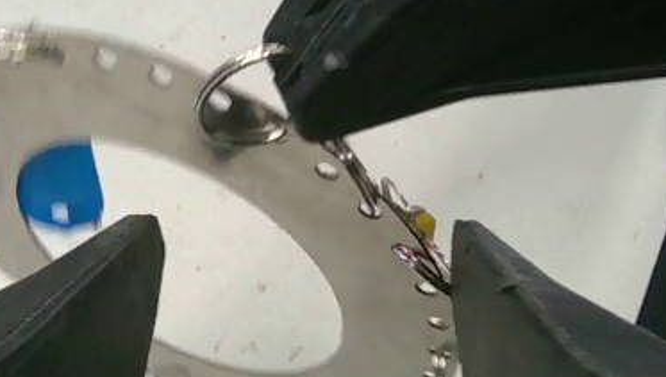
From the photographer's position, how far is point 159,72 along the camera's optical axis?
0.127 meters

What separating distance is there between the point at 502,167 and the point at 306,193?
400 mm

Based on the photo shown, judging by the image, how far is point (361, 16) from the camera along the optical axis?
0.106 m

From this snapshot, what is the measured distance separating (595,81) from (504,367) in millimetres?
51

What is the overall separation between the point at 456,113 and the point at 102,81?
1.418ft

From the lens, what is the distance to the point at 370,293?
5.82 inches

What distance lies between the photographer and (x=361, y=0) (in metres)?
0.106

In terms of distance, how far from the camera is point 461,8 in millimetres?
102

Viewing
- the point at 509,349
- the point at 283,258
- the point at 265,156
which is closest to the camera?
the point at 509,349

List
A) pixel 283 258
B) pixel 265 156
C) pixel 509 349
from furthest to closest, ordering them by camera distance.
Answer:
pixel 283 258 > pixel 265 156 > pixel 509 349

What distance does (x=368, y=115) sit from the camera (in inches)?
4.64

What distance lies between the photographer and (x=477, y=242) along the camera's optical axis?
127 mm

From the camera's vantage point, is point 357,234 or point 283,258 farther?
point 283,258

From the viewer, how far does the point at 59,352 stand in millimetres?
95

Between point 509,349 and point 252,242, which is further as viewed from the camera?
point 252,242

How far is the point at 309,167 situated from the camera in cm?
12.8

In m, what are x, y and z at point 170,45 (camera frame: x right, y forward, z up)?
(-0.122, 0.574, 0.107)

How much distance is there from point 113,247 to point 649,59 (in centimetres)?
8.9

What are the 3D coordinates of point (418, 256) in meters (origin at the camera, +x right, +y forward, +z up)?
(0.015, 0.137, -0.012)

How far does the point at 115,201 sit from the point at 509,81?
39.4cm

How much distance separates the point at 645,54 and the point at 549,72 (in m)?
0.015

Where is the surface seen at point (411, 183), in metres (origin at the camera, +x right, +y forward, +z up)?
(0.051, 0.502, 0.004)

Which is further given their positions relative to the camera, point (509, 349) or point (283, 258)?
point (283, 258)
